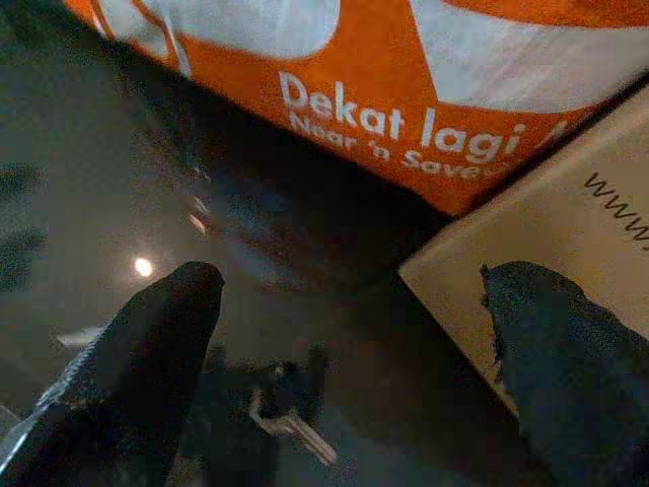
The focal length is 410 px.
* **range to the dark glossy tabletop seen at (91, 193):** 22.0 cm
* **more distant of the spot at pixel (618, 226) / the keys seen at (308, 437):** the keys seen at (308, 437)
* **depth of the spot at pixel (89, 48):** 24.3 cm
